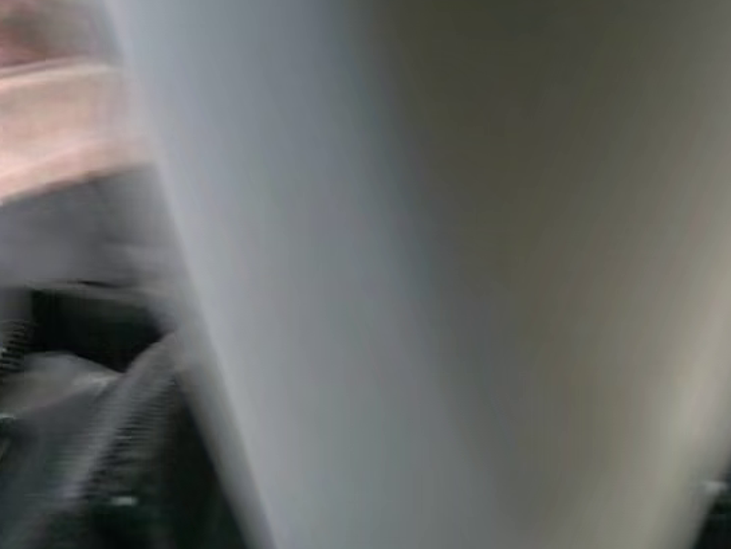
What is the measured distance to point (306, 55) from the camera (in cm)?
4.2

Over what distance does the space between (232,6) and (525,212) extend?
0.029 metres

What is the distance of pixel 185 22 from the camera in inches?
1.70

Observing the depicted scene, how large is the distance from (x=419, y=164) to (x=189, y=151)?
0.021 metres

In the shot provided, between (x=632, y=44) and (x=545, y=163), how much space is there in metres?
0.010

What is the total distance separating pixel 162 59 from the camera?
0.045m

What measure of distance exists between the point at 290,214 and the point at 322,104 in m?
0.010

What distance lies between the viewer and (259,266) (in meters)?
0.051

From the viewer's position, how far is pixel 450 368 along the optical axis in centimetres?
5.2

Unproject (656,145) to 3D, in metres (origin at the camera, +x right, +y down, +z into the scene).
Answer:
(0.023, -0.010, 0.044)

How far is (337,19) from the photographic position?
41 millimetres

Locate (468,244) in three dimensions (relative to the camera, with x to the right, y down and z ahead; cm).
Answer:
(0.9, -0.3, 4.7)

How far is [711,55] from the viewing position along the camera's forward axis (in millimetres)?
40

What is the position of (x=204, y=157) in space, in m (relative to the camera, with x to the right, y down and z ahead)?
(-0.015, -0.011, 0.048)

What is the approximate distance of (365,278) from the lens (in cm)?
4.9

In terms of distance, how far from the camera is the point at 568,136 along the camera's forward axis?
43mm
